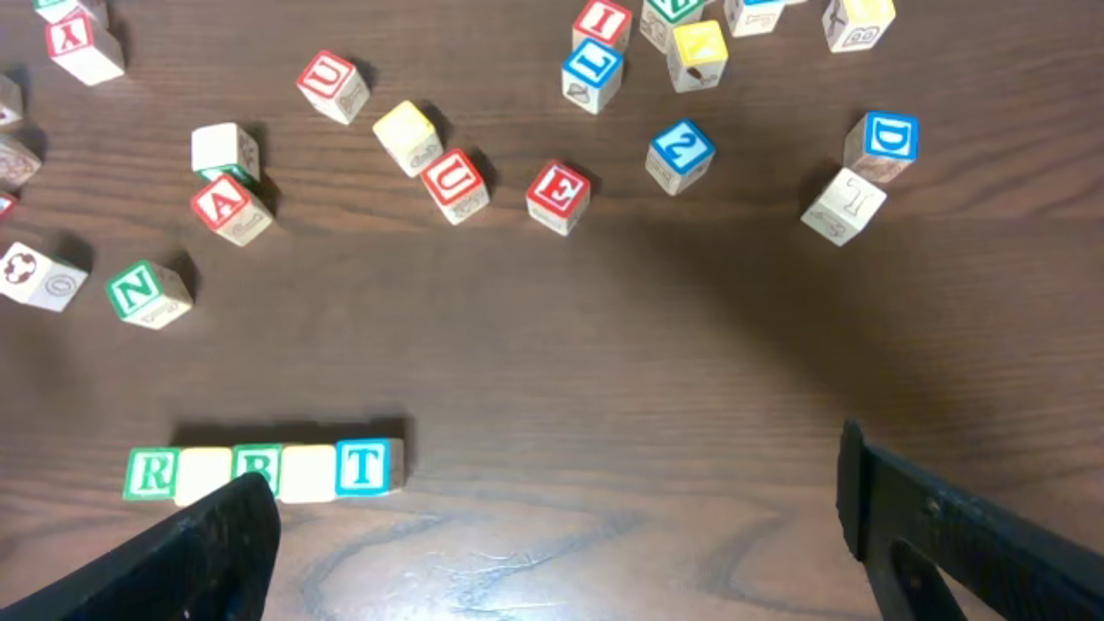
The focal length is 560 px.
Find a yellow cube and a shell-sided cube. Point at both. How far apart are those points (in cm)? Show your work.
Yellow cube: at (307, 463), depth ≈ 30.9 cm
Shell-sided cube: at (404, 130), depth ≈ 35.5 cm
Gap in the image plane ≈ 20.3 cm
Depth gap = 35.5 - 30.9 = 4.6 cm
Straight-line distance = √(gap in the image plane² + depth gap²) = √(20.3² + 4.6²) = 20.8 cm
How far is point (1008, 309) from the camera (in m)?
0.343
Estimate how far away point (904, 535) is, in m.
0.079
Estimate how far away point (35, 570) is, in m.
0.332
